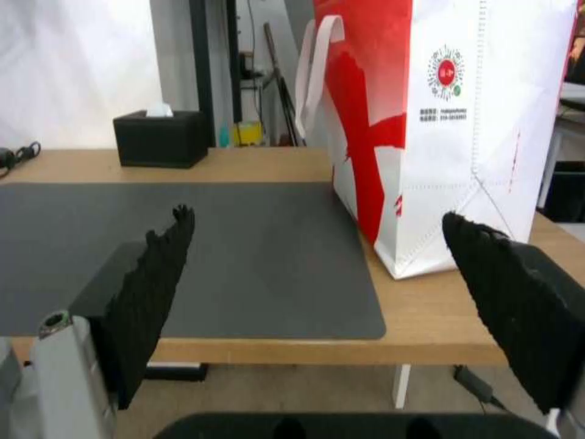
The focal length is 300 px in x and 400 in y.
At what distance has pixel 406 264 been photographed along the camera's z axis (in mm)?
396

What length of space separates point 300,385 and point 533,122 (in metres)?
1.097

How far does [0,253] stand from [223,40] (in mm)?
1064

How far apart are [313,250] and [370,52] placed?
22.8 cm

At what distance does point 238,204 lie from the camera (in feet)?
1.943

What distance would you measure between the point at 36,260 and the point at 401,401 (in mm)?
1179

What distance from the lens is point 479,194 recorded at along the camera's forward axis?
0.380 meters

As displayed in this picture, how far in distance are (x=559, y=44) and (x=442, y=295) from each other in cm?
26.5

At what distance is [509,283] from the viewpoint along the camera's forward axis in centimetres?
9.3

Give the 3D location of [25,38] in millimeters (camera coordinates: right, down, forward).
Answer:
(-791, -405, 864)

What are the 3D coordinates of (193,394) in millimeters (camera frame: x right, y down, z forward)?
(-412, 538, 1214)

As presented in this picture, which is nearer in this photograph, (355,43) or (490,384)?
(355,43)

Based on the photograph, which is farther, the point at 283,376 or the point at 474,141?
the point at 283,376

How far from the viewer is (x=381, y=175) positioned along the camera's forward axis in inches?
14.98

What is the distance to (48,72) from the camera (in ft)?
2.912

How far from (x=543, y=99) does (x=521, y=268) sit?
391 mm

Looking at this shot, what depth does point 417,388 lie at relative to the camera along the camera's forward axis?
1.204 meters

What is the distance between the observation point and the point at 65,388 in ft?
0.200

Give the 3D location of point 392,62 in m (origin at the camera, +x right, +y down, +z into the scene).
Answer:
(0.115, -0.139, 0.341)

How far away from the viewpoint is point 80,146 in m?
0.947

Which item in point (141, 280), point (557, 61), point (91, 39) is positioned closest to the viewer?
point (141, 280)

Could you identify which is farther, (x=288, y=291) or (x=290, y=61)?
(x=290, y=61)

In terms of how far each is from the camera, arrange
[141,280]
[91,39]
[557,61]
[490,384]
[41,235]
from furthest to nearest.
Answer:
[490,384] > [91,39] > [41,235] > [557,61] > [141,280]
